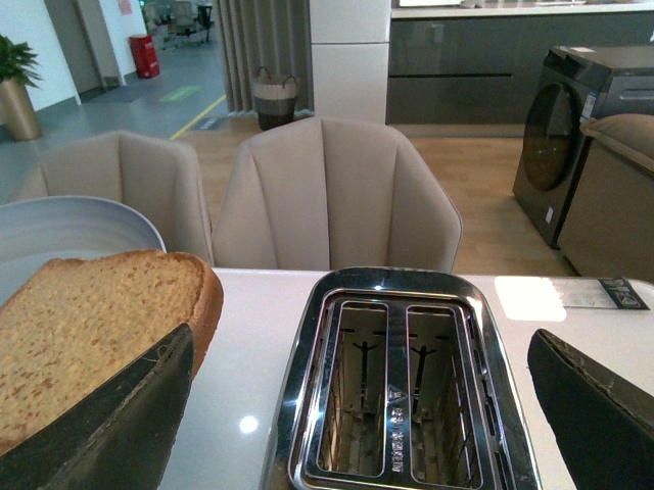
Query: Say whether the arm needs to shift left or right to align with the chrome-topped toaster.
Result: right
Query: Determine the axial distance between the fingertips and the chrome-topped toaster.
Result: around 4.1 inches
Query: wrist cam: the chrome-topped toaster above or below the jaws' center line, how far
Result: 5.8 inches down
Query: Q: how far are the fingertips from the bread?
Result: around 6.0 inches
